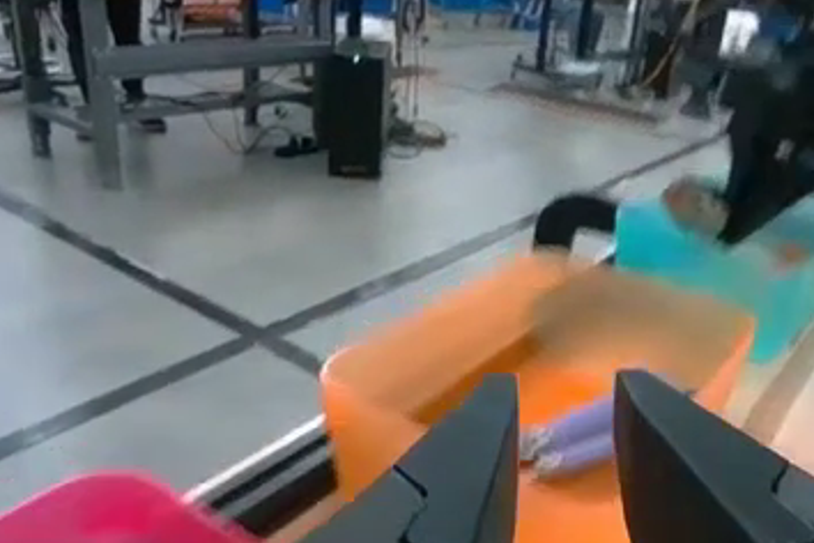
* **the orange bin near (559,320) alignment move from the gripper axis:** right 19 mm, down 109 mm
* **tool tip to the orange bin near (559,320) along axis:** 288 mm
